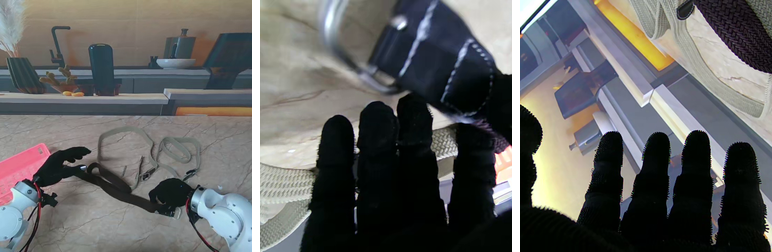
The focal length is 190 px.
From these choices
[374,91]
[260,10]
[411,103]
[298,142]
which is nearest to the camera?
[260,10]

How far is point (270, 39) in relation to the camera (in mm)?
79

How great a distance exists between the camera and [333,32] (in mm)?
81

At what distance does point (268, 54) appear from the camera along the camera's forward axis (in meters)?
0.085

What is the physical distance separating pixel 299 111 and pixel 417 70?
78 mm

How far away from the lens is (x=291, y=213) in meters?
0.243

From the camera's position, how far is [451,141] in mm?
202

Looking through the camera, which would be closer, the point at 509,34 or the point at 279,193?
the point at 509,34

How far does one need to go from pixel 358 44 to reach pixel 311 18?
20 millimetres

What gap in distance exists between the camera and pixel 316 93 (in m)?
0.112

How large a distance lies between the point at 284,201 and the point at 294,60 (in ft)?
0.421

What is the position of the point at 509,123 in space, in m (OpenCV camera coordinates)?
(0.046, -0.001, 0.066)

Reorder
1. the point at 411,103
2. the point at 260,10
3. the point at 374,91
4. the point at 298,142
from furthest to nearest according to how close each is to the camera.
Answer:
the point at 298,142
the point at 374,91
the point at 411,103
the point at 260,10

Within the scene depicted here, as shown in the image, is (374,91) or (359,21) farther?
(374,91)

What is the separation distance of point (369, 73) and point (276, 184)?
127 millimetres

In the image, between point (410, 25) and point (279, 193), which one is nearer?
point (410, 25)

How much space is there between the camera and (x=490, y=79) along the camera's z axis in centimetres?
8.6

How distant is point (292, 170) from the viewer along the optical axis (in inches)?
7.75

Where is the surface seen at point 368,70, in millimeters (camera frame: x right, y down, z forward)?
(-9, -30, 105)

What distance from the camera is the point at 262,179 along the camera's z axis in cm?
15.9

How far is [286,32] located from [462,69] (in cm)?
7.3

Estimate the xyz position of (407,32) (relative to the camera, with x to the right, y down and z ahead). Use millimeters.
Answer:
(9, -37, 76)

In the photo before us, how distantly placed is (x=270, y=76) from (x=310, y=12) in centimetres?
3.8
